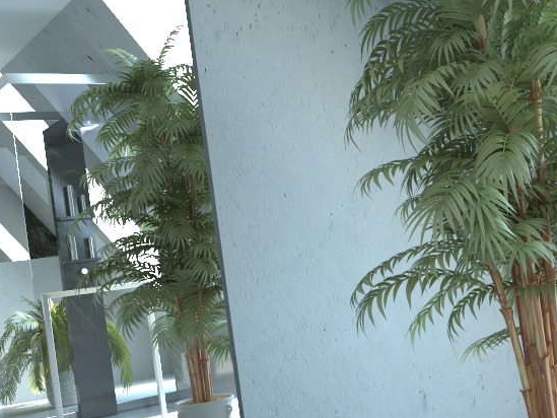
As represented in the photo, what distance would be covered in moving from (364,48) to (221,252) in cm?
106

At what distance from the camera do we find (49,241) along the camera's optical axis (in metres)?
2.85

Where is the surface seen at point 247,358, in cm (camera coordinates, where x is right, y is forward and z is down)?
(-11, 314, 52)

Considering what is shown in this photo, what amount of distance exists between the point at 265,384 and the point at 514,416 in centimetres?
124

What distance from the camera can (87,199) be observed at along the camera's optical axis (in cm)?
294

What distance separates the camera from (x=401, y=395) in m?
3.47

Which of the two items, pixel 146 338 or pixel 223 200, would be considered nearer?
pixel 146 338

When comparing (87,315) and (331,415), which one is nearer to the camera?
(87,315)

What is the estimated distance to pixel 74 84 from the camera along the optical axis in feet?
9.74

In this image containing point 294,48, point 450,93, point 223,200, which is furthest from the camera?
point 294,48

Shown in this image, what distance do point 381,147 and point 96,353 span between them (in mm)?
1400

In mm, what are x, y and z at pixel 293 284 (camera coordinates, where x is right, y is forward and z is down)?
(56, 3279, 276)

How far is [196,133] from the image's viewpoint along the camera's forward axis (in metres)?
3.17

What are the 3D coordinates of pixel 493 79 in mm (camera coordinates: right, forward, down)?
(574, 2396, -345)

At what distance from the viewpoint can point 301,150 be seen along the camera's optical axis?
11.1ft

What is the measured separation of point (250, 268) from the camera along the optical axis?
3192mm

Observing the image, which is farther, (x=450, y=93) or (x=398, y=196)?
(x=398, y=196)

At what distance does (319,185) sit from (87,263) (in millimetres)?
944

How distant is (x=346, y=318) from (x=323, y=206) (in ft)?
1.41

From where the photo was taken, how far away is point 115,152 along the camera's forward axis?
9.87 ft

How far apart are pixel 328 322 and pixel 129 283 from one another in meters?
0.79

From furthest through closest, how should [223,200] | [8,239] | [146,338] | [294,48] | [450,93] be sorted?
[294,48], [223,200], [146,338], [8,239], [450,93]

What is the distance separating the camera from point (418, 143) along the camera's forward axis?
3.68 metres
